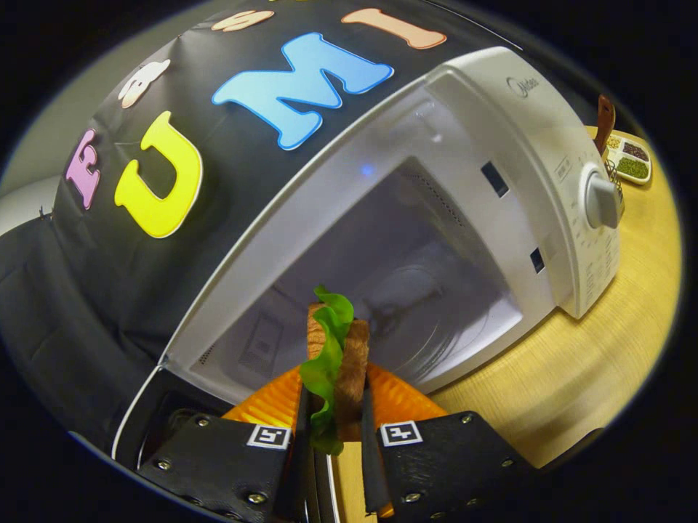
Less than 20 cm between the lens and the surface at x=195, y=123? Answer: no
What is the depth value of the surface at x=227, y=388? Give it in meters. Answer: 0.19 m
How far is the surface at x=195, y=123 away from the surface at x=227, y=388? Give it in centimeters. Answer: 60 cm
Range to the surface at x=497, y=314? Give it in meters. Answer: 0.18 m
